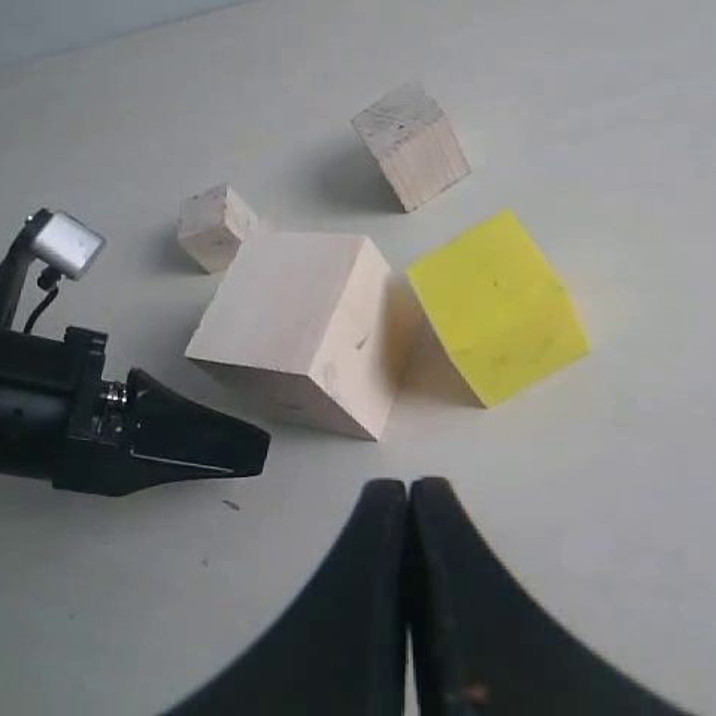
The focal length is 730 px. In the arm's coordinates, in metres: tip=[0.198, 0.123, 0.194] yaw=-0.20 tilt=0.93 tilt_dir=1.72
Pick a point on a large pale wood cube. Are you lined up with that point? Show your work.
Large pale wood cube: at (309, 321)
Where the gripper would land, going straight down: (617, 656)
Gap right in the picture ~ -0.115 m
Gap up in the picture ~ 0.143 m
Picture right, in the arm's axes = (cos(yaw), sin(yaw)) = (cos(-0.20), sin(-0.20)) = (0.980, -0.199)
Picture up, in the arm's axes = (-sin(yaw), cos(yaw)) = (0.199, 0.980)
Move = gap right * picture right + gap up * picture up = -0.115 * (0.980, -0.199) + 0.143 * (0.199, 0.980) = (-0.084, 0.163) m
Goal = tip + move = (0.198, 0.123) + (-0.084, 0.163) = (0.114, 0.286) m
Distance to move = sqrt((-0.084)**2 + 0.163**2) = 0.183 m
Lined up (within 0.02 m)? 0.183 >= 0.02, so no
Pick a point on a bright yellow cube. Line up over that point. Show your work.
Bright yellow cube: at (495, 302)
Where the gripper would land, going straight down: (617, 656)
Gap right in the picture ~ -0.027 m
Gap up in the picture ~ 0.145 m
Picture right, in the arm's axes = (cos(yaw), sin(yaw)) = (cos(-0.20), sin(-0.20)) = (0.980, -0.199)
Picture up, in the arm's axes = (-sin(yaw), cos(yaw)) = (0.199, 0.980)
Move = gap right * picture right + gap up * picture up = -0.027 * (0.980, -0.199) + 0.145 * (0.199, 0.980) = (0.002, 0.147) m
Goal = tip + move = (0.198, 0.123) + (0.002, 0.147) = (0.200, 0.270) m
Distance to move = sqrt(0.002**2 + 0.147**2) = 0.147 m
Lined up before the move (within 0.02 m)? 0.147 >= 0.02, so no
